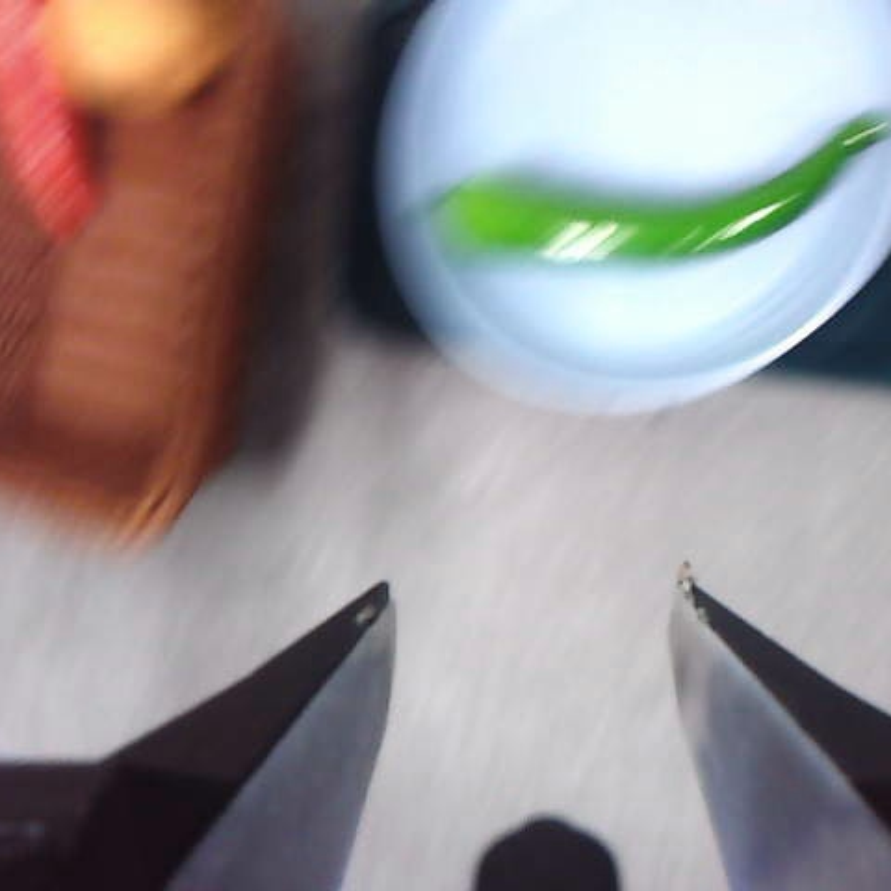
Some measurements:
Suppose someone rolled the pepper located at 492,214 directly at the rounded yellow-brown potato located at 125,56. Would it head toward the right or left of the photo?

left

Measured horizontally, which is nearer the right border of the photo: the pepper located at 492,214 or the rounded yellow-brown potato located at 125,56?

the pepper

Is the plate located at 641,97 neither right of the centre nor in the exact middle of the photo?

no

